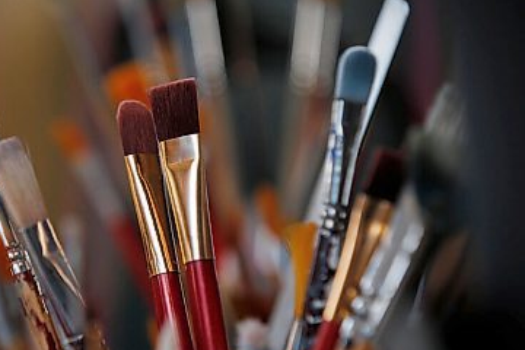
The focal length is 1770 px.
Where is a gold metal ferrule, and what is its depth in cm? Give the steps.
Location: (187, 196)
Opposite edges: (178, 137), (197, 260)
Apparent size = sqrt((197 - 178)**2 + (260 - 137)**2) = 124 px
Physical size ~ 3.9 cm
Distance = focal length * physical size / apparent size = 1770 * 3.9 / 124 = 55.7 cm
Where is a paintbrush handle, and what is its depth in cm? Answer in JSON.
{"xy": [47, 346], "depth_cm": 54.2}
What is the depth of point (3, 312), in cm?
65.7
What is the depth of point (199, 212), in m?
0.56
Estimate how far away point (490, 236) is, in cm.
71.1
